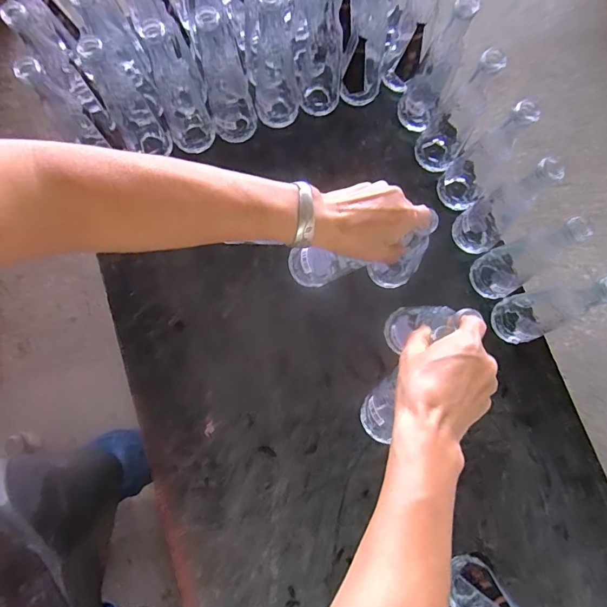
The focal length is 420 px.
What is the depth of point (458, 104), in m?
0.55
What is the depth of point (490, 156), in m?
0.54
